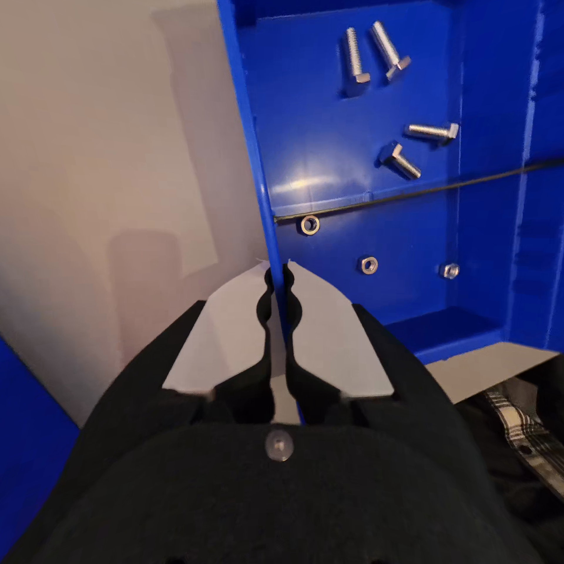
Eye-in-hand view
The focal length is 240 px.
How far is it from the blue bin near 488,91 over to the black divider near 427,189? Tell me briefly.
approx 0.074m
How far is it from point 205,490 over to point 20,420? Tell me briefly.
approx 0.230m
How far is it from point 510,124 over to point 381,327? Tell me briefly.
approx 0.202m
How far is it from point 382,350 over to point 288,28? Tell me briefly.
approx 0.216m
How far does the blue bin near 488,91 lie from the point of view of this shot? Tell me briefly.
0.179m or so.
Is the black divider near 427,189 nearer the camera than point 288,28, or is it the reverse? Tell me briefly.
point 288,28
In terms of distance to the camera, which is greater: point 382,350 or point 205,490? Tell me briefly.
Looks like point 382,350.
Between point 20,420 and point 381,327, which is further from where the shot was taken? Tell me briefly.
point 20,420
